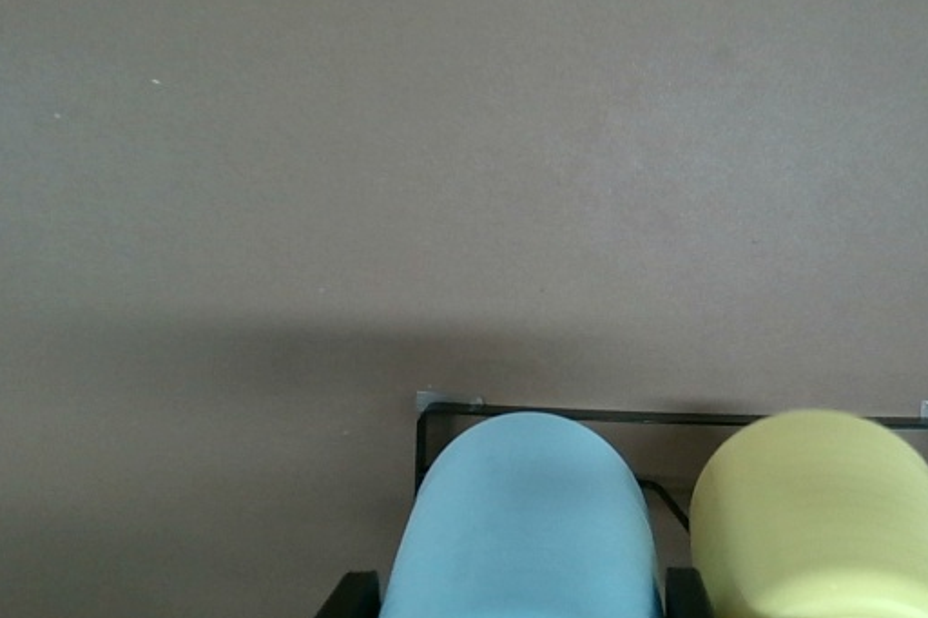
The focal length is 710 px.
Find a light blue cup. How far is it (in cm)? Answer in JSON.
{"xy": [517, 589], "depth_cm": 12.1}
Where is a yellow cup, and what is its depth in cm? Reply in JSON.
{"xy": [841, 562], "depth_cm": 15.9}
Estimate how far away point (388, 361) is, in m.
0.286
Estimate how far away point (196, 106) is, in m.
0.271
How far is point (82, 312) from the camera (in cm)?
28.0
